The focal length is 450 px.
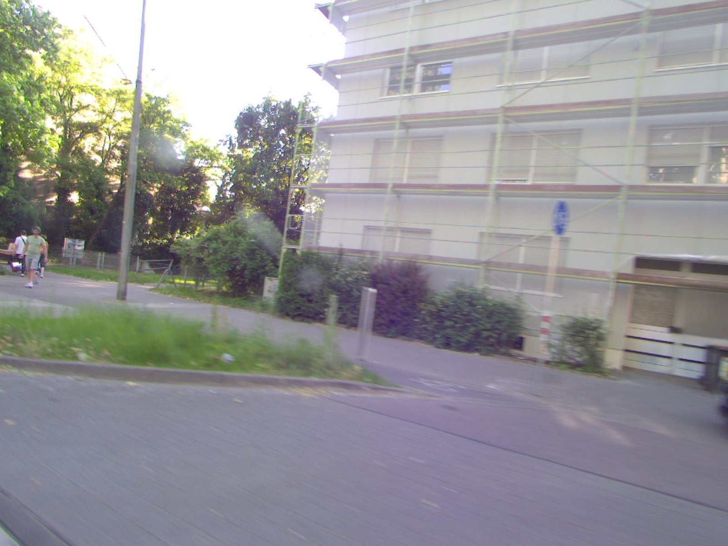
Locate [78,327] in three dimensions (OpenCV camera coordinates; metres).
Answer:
(-4.15, 0.76, 6.49)

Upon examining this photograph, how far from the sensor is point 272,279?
16.1 m

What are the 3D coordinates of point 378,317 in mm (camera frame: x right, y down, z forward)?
(415, 1202, 12518)

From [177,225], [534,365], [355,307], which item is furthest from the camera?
[177,225]

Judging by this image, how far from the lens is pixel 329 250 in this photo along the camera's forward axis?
14.6 meters

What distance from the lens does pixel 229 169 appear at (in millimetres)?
39844

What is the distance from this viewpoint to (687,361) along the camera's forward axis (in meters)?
11.1

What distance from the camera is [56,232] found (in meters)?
30.5

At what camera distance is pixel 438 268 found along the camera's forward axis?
44.0 ft

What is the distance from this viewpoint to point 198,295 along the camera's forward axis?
54.9 ft

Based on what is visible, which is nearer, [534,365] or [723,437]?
[723,437]

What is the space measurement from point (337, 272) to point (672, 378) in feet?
30.5

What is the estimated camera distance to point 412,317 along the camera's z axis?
12305mm

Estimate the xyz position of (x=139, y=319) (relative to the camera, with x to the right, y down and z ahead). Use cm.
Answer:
(-328, 66, 656)

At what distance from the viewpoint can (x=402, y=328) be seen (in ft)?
41.0

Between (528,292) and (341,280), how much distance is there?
534cm

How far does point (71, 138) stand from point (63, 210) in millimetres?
6031

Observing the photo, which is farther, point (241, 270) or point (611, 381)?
point (241, 270)

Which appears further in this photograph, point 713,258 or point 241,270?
point 241,270

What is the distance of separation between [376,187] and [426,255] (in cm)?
253

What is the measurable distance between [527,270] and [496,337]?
1919mm

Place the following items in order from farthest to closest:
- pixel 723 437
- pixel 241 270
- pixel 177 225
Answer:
1. pixel 177 225
2. pixel 241 270
3. pixel 723 437

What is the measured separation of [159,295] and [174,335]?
1206cm
